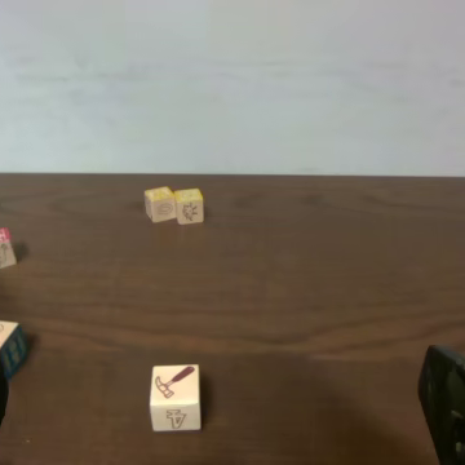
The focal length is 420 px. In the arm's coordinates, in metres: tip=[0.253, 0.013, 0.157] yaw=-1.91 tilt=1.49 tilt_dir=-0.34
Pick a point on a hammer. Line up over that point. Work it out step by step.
Hammer: at (176, 397)
Spot straight below the gripper: below the image
Error right in the image ≈ -0.023 m
Error up in the image ≈ 0.104 m
Image right, in the arm's axes = (cos(yaw), sin(yaw)) = (cos(-1.91), sin(-1.91)) = (-0.333, -0.943)
Image up, in the arm's axes = (-sin(yaw), cos(yaw)) = (0.943, -0.333)
Move = error right · image right + error up · image up = -0.023 · (-0.333, -0.943) + 0.104 · (0.943, -0.333) = (0.106, -0.013) m
New position = tip + move = (0.253, 0.013) + (0.106, -0.013) = (0.359, 0.000) m
Length of the move = √(0.106² + (-0.013)²) = 0.107 m
Lined up already (within 0.02 m)? 0.107 ≥ 0.02, so no
